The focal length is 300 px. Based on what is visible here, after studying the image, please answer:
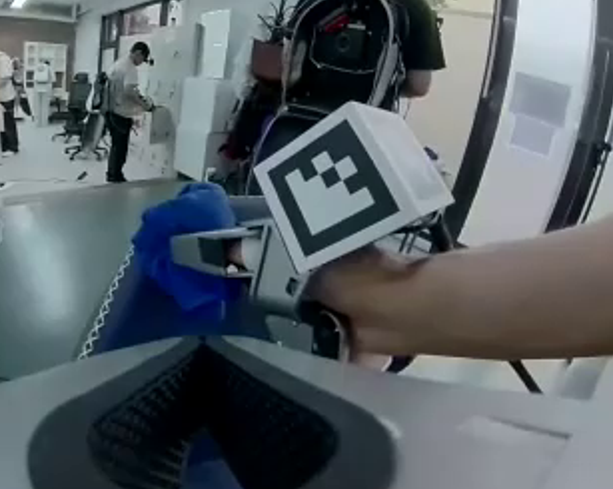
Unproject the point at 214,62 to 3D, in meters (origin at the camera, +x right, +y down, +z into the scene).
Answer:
(-0.775, -1.705, 2.412)

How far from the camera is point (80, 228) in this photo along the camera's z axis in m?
1.515

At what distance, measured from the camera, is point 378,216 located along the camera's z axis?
146 mm

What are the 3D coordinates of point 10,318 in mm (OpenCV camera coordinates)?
(-1095, 343, 798)

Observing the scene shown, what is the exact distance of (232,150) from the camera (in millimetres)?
2505

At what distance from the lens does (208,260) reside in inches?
8.40

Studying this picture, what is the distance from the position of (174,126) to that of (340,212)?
10.528 feet

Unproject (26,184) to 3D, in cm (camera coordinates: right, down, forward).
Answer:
(-268.8, -52.7, 206.8)

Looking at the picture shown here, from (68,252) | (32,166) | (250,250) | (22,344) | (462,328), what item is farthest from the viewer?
(32,166)

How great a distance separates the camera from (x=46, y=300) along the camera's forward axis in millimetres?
963

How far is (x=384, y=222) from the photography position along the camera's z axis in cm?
14.5

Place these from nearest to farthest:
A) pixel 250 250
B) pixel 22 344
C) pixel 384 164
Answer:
pixel 384 164
pixel 250 250
pixel 22 344

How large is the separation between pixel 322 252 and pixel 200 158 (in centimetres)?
275.1

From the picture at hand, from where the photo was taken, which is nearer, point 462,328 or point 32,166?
point 462,328

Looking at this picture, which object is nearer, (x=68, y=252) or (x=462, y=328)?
(x=462, y=328)

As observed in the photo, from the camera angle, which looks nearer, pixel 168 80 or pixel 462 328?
pixel 462 328

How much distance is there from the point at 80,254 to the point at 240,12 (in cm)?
250.8

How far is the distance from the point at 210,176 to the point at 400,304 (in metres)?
2.718

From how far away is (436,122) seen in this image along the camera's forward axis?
2.318 metres

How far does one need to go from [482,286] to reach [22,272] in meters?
1.635

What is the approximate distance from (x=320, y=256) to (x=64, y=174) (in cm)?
359.7

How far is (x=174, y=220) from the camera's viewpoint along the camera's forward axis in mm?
226

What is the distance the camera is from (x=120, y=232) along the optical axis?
5.438 feet
